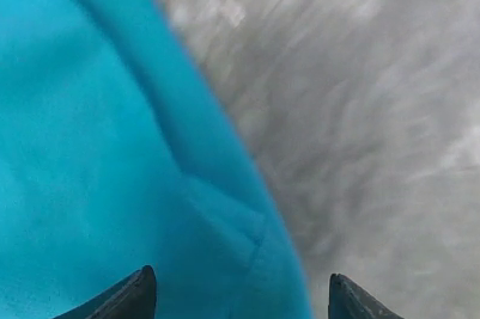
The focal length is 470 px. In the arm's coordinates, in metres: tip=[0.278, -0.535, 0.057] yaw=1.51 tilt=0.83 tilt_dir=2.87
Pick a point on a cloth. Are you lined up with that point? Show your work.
Cloth: pixel (60, 153)
Going straight down, the gripper lands at: (231, 273)
Offset right in the picture ≈ -0.058 m
Offset up in the picture ≈ 0.042 m
Picture right, in the arm's axes = (cos(yaw), sin(yaw)) = (cos(1.51), sin(1.51)) = (0.061, 0.998)
Picture up, in the arm's axes = (-sin(yaw), cos(yaw)) = (-0.998, 0.061)
Move = offset right × picture right + offset up × picture up = -0.058 × (0.061, 0.998) + 0.042 × (-0.998, 0.061) = (-0.045, -0.055) m
Goal = tip + move = (0.278, -0.535) + (-0.045, -0.055) = (0.233, -0.590) m
Length of the move = √((-0.045)² + (-0.055)²) = 0.071 m
Lined up (within 0.02 m)? 0.071 ≥ 0.02, so no
